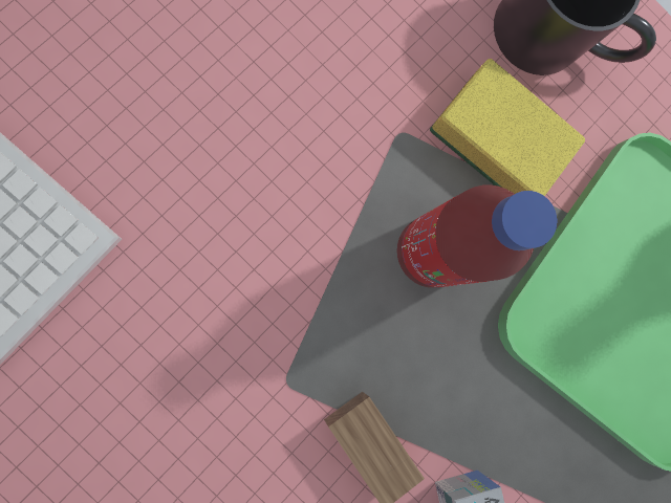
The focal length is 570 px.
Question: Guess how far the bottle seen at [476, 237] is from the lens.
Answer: In camera coordinates, the bottle seen at [476, 237] has a depth of 12.6 inches.

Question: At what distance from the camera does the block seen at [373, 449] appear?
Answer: From where the picture was taken, the block seen at [373, 449] is about 16.0 inches away.

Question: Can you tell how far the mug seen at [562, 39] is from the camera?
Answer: The camera is separated from the mug seen at [562, 39] by 16.8 inches.

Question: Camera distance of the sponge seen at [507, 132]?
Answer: The distance between the camera and the sponge seen at [507, 132] comes out to 17.3 inches.

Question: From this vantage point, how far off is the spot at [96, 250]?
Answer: Seen from the camera, the spot at [96, 250] lies at a depth of 16.1 inches.

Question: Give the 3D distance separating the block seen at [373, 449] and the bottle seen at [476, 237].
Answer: The distance from the block seen at [373, 449] to the bottle seen at [476, 237] is 7.1 inches.

